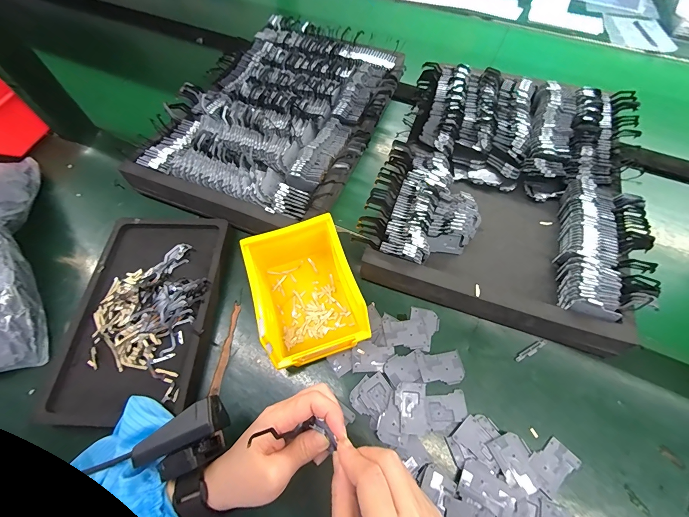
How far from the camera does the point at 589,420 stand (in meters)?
0.316

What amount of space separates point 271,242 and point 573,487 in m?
0.377

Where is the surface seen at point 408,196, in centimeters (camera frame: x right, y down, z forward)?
(8.0, -7.8, 39.3)

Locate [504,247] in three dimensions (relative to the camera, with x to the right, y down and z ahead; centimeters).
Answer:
(20.2, -1.3, 39.4)

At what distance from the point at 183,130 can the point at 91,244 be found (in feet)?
0.692

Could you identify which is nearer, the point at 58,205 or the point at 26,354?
the point at 26,354

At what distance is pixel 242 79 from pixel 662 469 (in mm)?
719

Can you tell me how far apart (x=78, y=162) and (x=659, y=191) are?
2.897 ft

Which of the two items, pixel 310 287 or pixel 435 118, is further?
pixel 435 118

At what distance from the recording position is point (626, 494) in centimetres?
28.4

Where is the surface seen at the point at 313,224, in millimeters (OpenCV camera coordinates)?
(-34, -37, 346)

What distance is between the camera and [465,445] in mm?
306

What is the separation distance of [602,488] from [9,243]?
2.277 ft

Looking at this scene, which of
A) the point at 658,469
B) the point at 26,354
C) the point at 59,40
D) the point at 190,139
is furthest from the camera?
the point at 59,40

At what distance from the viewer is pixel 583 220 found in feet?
1.213

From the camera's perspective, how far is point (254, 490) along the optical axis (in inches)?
8.85

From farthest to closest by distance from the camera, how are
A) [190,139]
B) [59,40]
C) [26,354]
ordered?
[59,40] → [190,139] → [26,354]

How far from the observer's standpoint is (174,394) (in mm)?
328

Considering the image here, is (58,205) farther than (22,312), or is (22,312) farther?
(58,205)

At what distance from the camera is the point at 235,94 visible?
50.0 cm

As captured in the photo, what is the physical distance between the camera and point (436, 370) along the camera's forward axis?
1.115 ft

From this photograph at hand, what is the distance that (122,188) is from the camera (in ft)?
1.587

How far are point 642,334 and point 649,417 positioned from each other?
90 mm
